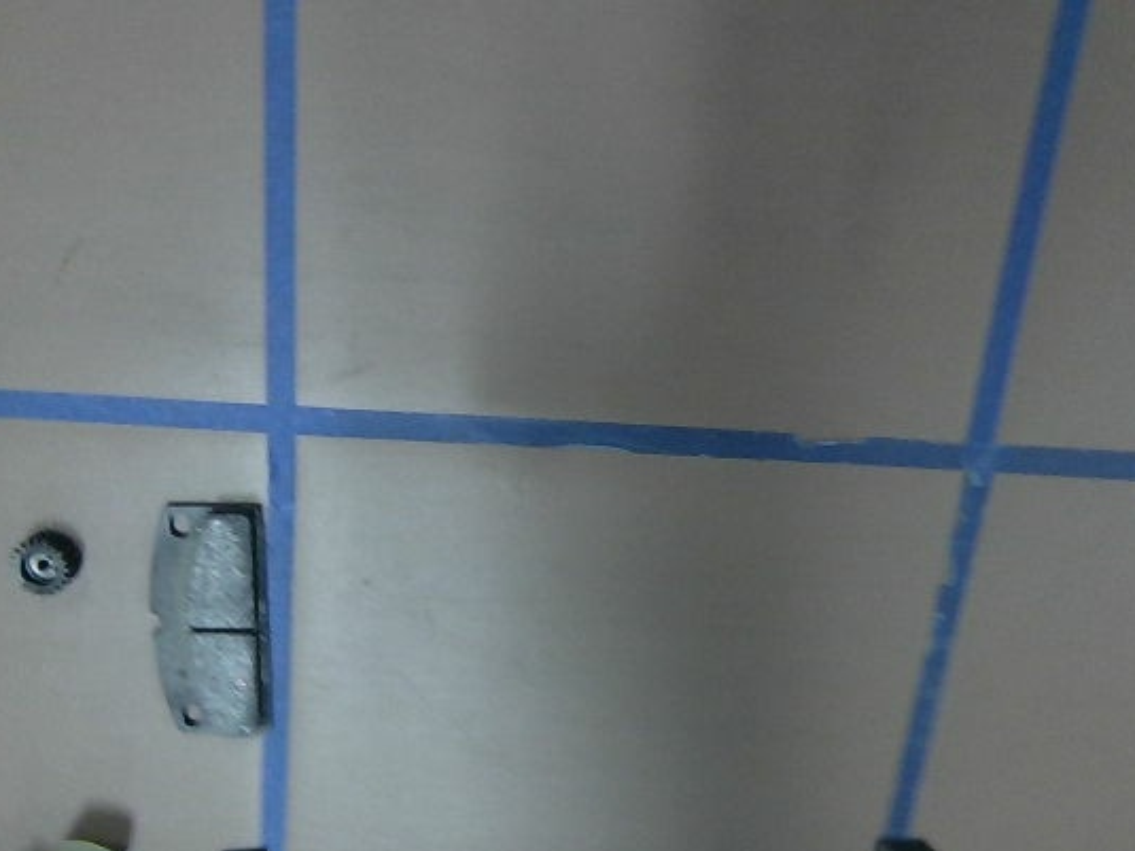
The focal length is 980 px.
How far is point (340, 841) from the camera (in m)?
0.454
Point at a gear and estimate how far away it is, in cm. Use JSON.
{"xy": [47, 561], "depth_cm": 42.0}
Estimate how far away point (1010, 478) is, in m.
0.412
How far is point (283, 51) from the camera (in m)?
0.381
